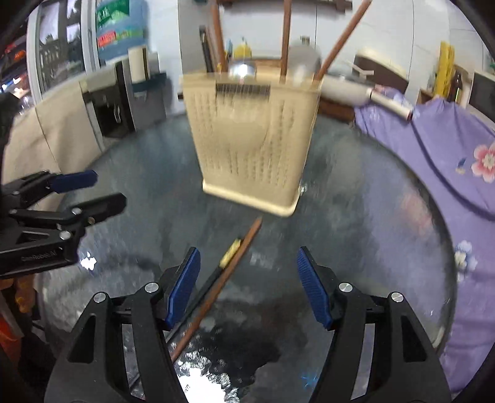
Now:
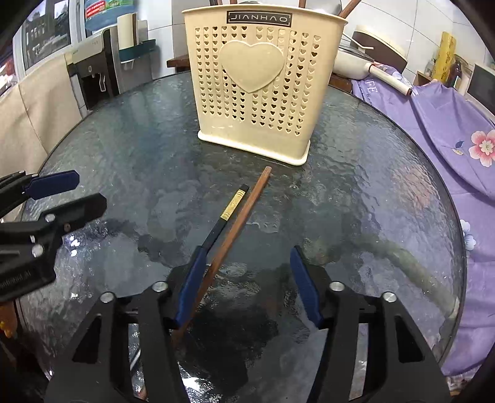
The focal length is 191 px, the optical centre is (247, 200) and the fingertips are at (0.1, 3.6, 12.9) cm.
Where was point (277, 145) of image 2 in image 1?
[268, 196]
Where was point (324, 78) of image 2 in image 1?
[303, 142]
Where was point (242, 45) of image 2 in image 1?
[231, 114]
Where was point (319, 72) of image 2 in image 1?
[297, 138]
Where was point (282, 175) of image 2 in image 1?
[273, 222]
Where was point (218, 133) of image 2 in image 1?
[218, 185]
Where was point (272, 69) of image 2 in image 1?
[257, 135]
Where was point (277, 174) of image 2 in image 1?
[268, 222]
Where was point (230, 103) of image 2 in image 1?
[226, 160]
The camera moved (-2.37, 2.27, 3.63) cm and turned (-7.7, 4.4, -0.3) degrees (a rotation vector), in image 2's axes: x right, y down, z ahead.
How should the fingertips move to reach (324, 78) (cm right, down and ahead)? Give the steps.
Same point in image 1: (303, 142)
Lens distortion: too large to triangulate
Estimated depth ≈ 12.2 cm
Right of the camera ≈ 6.3 cm
Down from the camera ≈ -9.8 cm
From the fingertips = (right, down, depth) - fingertips = (6.3, -9.8, 12.2) - (0.1, 3.6, 12.9) = (6.2, -13.4, -0.7) cm
Is that point where the fingertips would close? no
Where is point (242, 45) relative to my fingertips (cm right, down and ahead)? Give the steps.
Same point in image 1: (231, 114)
Lens distortion: too large to triangulate
Estimated depth ≈ 11.9 cm
Right of the camera ≈ -0.4 cm
Down from the camera ≈ -12.7 cm
From the fingertips = (right, down, depth) - fingertips = (-0.4, -12.7, 11.9) - (0.1, 3.6, 12.9) = (-0.5, -16.3, -1.0) cm
Is that point where the fingertips would close? no
